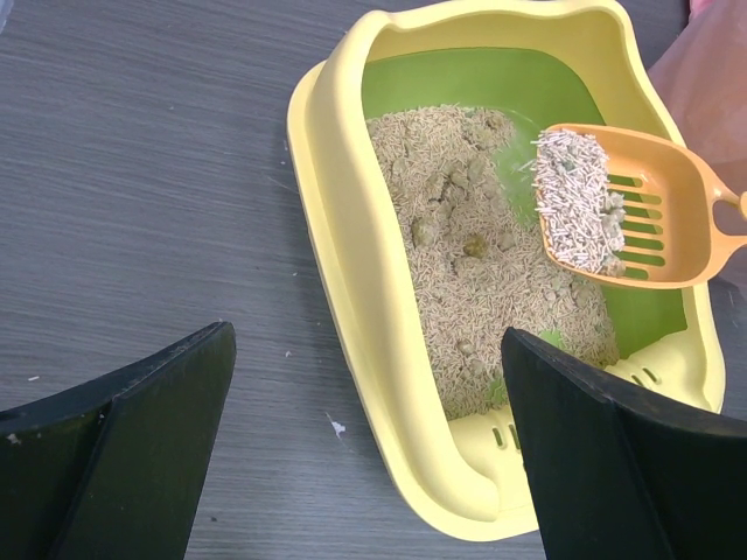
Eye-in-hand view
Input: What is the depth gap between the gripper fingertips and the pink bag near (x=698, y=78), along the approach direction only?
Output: About 0.282 metres along the axis.
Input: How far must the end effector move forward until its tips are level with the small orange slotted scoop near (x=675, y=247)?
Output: Approx. 0.110 metres.
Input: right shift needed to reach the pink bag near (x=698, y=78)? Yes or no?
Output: Yes
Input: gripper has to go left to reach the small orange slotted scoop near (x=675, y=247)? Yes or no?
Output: No
